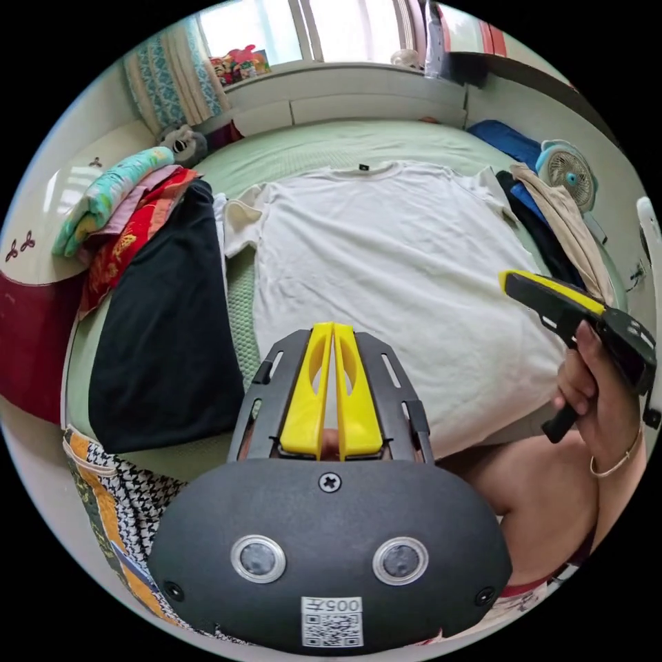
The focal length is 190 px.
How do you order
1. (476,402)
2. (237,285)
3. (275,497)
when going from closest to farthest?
(275,497), (476,402), (237,285)

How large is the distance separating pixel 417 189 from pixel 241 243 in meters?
0.365

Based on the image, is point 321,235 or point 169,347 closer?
point 169,347

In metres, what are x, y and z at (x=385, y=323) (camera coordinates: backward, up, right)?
(-0.222, 0.013, 0.061)

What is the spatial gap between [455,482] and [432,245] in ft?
0.990

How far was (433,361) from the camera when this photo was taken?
0.201 m

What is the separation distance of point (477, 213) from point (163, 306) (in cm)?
56.2

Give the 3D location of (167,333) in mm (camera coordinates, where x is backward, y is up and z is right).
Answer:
(-189, 1, -210)

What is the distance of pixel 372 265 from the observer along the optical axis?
0.252 meters

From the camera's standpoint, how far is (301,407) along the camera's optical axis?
0.242 feet

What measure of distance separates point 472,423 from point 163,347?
38.9 centimetres

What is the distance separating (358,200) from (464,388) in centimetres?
35.1

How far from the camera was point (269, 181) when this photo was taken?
386mm

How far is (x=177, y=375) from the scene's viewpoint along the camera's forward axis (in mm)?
180

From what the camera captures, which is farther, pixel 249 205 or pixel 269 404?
pixel 249 205

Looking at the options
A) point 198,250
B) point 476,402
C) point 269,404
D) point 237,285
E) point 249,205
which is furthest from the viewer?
point 249,205

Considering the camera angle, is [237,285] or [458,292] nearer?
[458,292]

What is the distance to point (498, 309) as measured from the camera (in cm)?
20.6

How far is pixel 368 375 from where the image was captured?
3.45 inches

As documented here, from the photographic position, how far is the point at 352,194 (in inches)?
12.54

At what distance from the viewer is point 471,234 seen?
0.259 meters

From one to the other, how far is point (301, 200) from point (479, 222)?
35.1cm

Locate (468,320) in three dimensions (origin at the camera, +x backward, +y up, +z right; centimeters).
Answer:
(-20.8, 1.8, 16.9)
